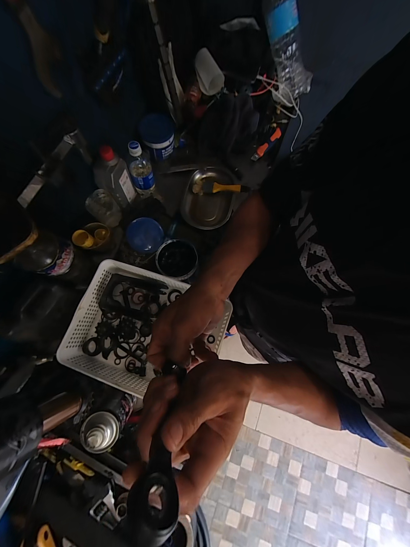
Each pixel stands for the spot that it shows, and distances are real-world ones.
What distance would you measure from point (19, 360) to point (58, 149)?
18.36 inches

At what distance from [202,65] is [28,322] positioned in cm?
85.7

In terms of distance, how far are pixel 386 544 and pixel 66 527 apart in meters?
1.821

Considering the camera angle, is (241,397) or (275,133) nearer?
(241,397)

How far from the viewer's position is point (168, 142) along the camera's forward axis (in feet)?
2.092

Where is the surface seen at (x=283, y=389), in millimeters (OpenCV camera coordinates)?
(104, 153, 278)

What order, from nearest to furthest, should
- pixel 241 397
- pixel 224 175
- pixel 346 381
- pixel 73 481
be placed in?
1. pixel 241 397
2. pixel 346 381
3. pixel 73 481
4. pixel 224 175

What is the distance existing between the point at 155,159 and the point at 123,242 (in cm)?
29.4

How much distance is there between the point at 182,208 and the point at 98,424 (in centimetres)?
55.6

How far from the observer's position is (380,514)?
119.7 cm

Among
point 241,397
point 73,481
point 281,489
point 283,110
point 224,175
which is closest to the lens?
point 241,397

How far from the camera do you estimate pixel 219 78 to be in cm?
67.9

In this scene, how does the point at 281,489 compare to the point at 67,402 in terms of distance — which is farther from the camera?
the point at 281,489

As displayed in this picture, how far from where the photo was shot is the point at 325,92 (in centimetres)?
91.2

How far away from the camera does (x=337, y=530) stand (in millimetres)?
1171

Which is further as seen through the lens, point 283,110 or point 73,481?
point 283,110

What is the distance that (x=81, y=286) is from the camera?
498 millimetres

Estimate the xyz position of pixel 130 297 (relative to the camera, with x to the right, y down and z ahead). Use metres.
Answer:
(-0.198, 0.063, 0.560)

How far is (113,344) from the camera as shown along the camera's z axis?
1.717 ft

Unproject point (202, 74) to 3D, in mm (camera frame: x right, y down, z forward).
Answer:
(-6, -629, 668)

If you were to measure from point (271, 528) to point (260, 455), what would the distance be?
32.6 centimetres

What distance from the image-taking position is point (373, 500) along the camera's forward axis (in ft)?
3.980

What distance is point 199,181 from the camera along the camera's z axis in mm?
679
